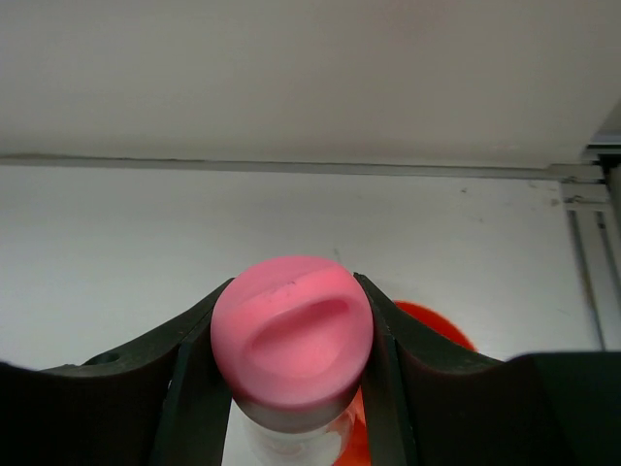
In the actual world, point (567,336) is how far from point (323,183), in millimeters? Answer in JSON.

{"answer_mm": 321}

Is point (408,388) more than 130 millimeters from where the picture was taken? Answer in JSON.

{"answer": false}

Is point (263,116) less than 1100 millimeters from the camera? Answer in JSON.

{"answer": true}

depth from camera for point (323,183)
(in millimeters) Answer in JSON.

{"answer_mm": 511}

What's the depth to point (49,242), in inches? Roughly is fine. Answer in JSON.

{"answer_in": 21}

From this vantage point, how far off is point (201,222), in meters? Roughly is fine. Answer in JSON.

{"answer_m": 0.51}

